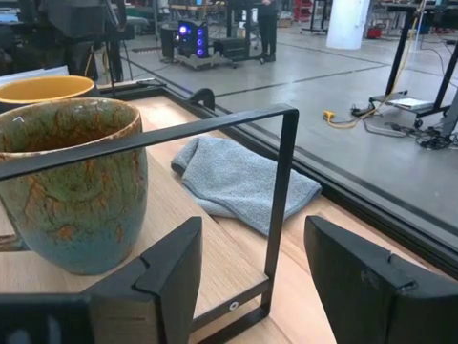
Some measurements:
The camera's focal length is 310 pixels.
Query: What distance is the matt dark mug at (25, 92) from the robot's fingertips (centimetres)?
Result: 28.7 cm.
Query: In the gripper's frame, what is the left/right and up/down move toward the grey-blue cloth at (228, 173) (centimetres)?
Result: Left: 0.5 cm, down: 9.5 cm.
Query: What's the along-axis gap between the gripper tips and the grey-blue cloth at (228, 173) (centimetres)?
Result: 30.7 cm.
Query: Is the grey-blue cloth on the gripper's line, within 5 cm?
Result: No.
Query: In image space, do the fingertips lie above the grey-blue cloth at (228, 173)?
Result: No.
